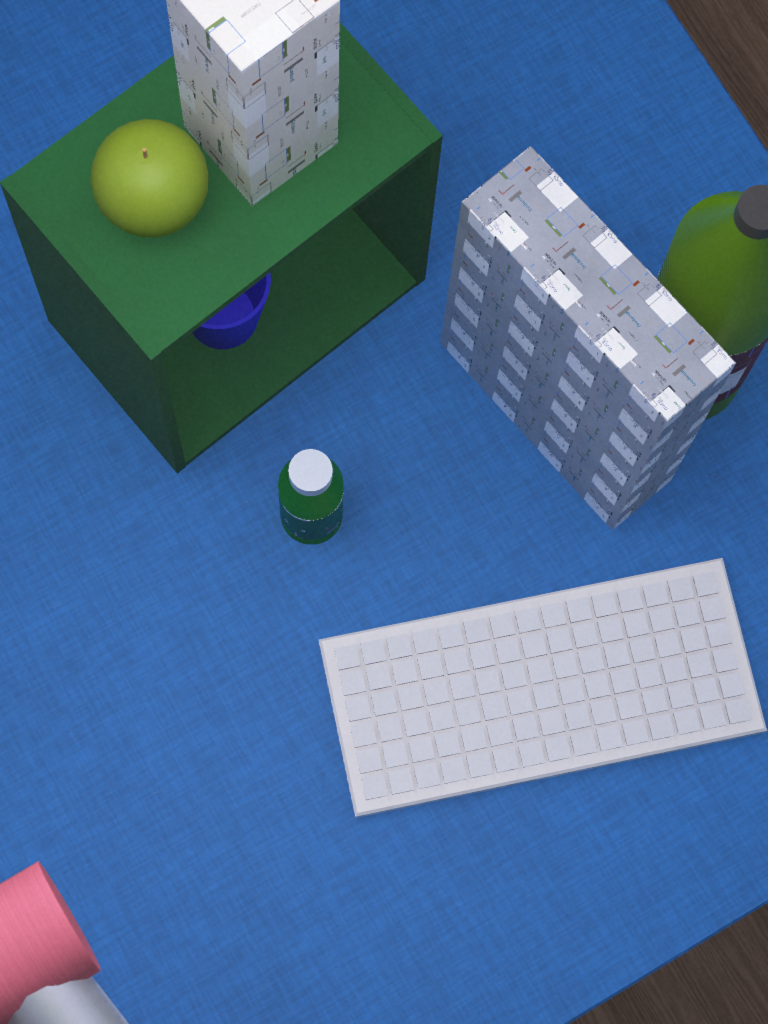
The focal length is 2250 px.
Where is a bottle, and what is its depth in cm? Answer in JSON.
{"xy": [311, 497], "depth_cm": 155.3}
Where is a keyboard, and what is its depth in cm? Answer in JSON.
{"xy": [540, 687], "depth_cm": 161.0}
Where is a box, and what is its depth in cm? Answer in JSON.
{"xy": [577, 338], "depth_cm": 142.5}
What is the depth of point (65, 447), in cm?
166.4
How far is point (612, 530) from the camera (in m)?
1.658
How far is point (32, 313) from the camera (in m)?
1.690
